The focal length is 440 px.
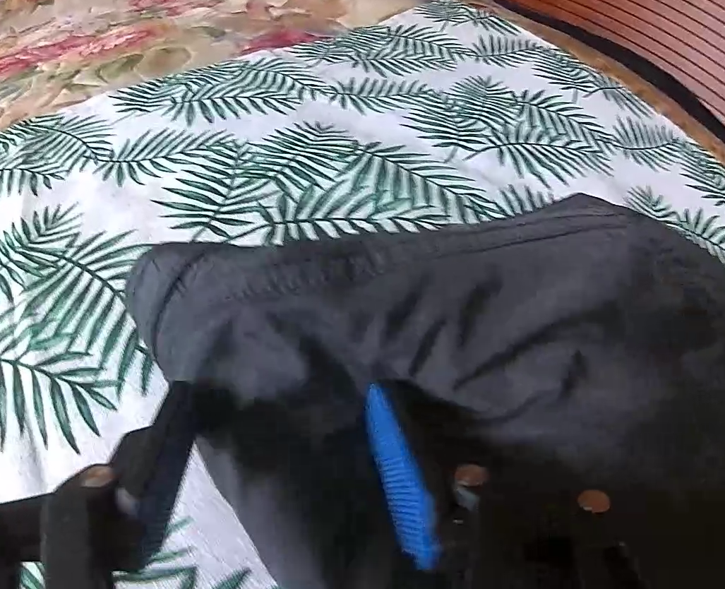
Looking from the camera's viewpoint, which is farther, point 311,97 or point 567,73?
point 567,73

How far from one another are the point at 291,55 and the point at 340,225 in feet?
0.97

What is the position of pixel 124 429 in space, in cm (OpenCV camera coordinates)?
(-9.1, 5.5, 14.6)

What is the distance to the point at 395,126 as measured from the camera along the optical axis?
0.33 metres

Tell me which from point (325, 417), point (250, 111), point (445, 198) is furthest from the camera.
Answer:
point (250, 111)

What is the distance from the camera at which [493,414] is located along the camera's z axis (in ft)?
0.40

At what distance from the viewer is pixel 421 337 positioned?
137 mm

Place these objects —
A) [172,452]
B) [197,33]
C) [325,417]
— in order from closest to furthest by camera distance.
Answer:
[172,452], [325,417], [197,33]

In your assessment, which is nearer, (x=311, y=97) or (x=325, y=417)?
(x=325, y=417)

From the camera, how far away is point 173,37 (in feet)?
1.60

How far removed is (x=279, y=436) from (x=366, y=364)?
0.108 feet

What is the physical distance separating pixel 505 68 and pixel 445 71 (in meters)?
0.07

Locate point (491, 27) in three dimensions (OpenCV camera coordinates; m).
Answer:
(0.184, -0.340, 0.470)

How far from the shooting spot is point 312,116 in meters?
0.33

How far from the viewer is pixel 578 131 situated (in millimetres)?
353

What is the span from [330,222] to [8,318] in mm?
186

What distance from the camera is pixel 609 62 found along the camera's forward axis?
0.46 metres

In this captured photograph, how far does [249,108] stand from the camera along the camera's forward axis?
33.2 cm

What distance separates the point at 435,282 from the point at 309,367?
0.05 metres

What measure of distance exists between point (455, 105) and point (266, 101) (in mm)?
170

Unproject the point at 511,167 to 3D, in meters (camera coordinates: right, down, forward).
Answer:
(0.117, -0.095, 0.309)

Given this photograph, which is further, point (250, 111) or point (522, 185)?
point (250, 111)

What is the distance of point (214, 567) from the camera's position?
0.389ft
